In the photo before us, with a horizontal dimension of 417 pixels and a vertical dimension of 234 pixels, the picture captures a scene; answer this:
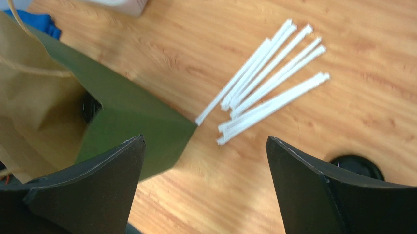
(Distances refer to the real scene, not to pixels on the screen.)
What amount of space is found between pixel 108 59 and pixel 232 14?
0.327 meters

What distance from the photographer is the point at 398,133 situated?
381 mm

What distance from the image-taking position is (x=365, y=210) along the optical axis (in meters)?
0.057

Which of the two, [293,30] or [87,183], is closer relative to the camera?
[87,183]

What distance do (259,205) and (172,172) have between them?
0.188 metres

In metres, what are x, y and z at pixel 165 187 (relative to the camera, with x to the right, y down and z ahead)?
(-0.087, 0.153, 0.448)

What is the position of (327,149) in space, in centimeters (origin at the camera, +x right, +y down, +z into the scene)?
(23.3, 6.4, 40.0)

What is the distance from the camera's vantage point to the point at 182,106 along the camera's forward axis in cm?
47.2

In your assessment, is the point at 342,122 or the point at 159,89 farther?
the point at 159,89

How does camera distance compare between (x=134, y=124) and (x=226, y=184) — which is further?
(x=226, y=184)

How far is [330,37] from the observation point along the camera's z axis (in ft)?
1.423

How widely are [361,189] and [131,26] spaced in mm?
590

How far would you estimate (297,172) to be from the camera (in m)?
0.099

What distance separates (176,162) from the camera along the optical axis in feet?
1.479

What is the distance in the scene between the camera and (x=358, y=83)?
40.9 cm

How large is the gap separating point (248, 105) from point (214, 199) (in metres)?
0.206

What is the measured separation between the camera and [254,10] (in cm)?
47.7
